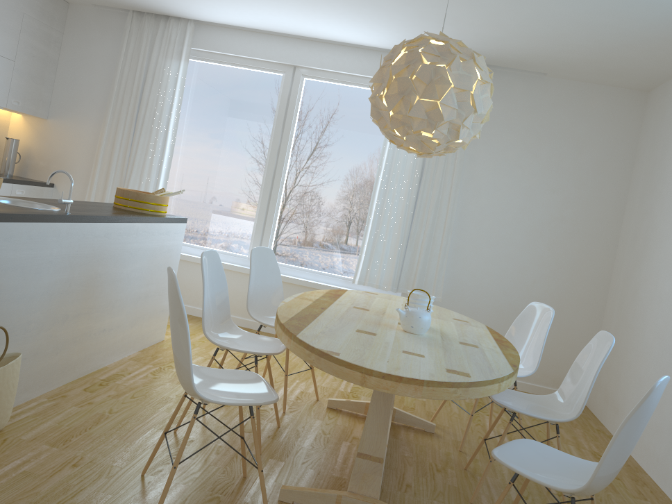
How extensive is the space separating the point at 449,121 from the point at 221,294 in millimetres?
1520

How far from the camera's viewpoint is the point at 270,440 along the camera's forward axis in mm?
3237

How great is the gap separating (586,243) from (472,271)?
0.99 meters

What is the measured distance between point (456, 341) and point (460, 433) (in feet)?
4.04

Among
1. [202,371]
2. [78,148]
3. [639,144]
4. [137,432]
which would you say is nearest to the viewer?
[202,371]

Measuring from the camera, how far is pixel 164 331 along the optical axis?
4.72 metres

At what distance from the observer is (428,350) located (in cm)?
263

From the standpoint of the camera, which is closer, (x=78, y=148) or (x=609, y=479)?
(x=609, y=479)

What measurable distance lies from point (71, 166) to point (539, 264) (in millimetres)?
4445

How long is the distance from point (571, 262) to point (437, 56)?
303 centimetres

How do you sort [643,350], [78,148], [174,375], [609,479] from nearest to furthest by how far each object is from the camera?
[609,479] < [174,375] < [643,350] < [78,148]

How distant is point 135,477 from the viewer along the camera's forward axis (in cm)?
258

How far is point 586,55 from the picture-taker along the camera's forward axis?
177 inches

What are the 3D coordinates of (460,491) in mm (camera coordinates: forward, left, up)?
(3091, -609, -1166)

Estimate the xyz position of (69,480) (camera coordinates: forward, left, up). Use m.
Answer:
(2.45, 1.04, -0.89)

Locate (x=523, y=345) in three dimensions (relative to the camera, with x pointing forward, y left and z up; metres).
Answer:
(3.95, -1.18, -0.59)

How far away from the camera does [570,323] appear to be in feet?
17.4

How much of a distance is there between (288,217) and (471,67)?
10.1ft

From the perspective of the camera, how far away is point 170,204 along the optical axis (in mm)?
5861

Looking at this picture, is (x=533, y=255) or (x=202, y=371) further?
(x=533, y=255)

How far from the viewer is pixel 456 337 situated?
310 centimetres

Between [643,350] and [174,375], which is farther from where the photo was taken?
[643,350]

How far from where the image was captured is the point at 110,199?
5747mm
